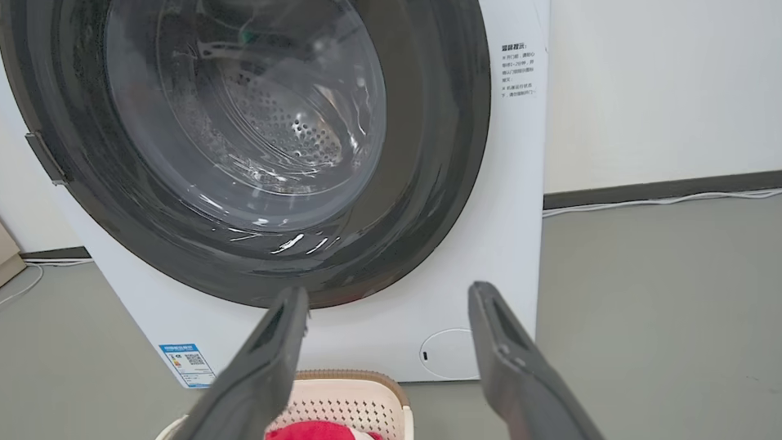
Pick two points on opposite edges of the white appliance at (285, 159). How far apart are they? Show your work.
Physical size ≈ 54.4 cm
Edges: (40, 159), (542, 159)
Size in the image = 542 − 40 = 502 px
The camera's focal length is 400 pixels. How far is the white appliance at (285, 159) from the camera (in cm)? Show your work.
Depth = focal length × physical size / size in the image = 400 × 54.4 / 502 = 43.3 cm
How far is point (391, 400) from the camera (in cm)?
48.1
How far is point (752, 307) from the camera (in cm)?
61.4
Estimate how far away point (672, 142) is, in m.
0.84
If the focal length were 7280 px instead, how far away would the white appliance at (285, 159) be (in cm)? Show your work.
Depth = focal length × physical size / size in the image = 7280 × 54.4 / 502 = 788.9 cm
